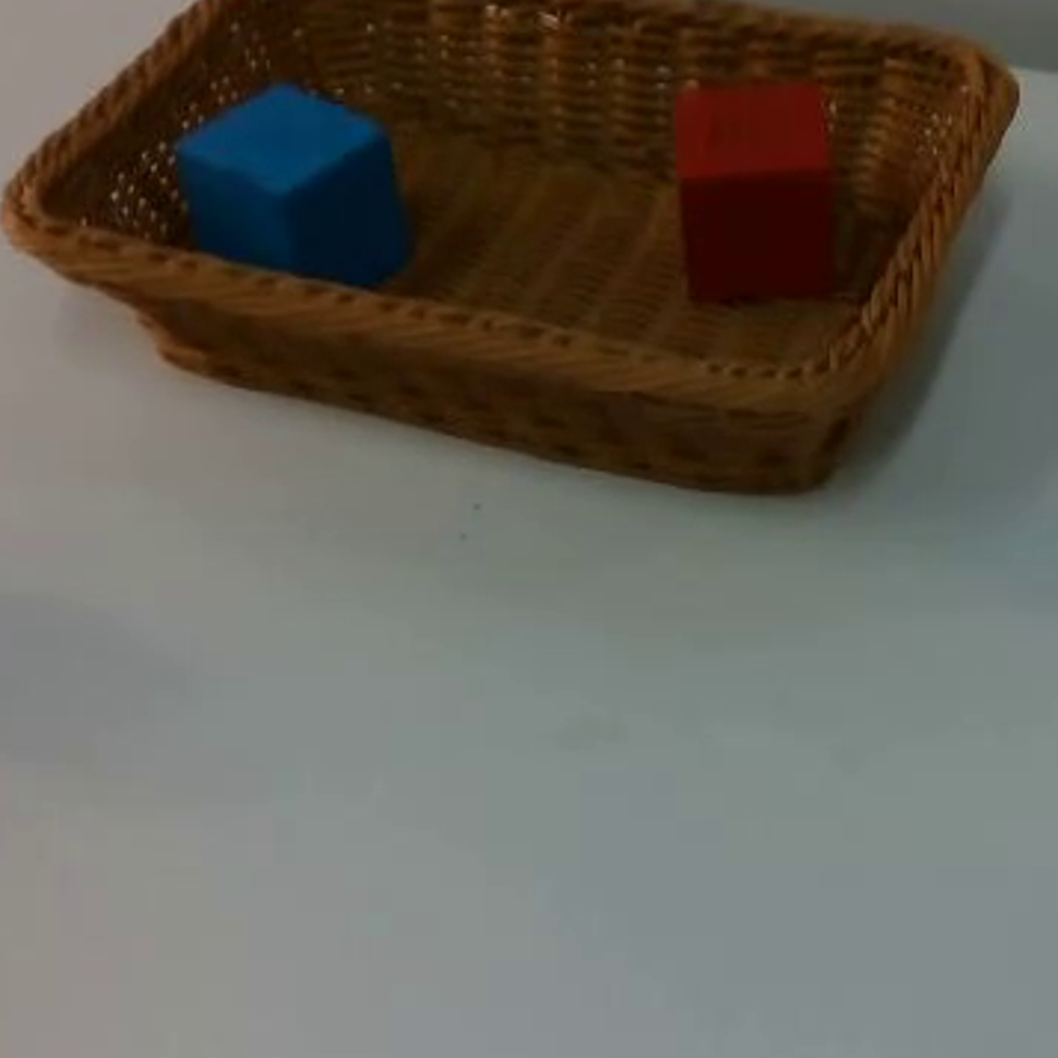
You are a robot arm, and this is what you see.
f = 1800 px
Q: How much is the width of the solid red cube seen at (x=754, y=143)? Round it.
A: About 5cm.
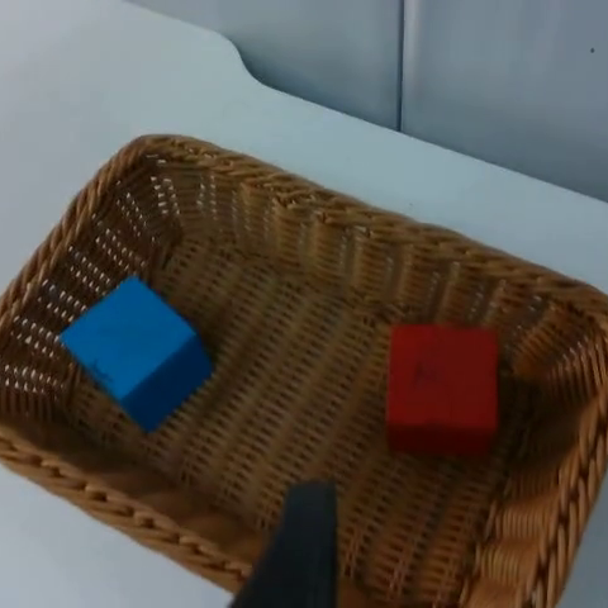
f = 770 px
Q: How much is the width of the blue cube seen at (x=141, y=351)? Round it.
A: About 7cm.
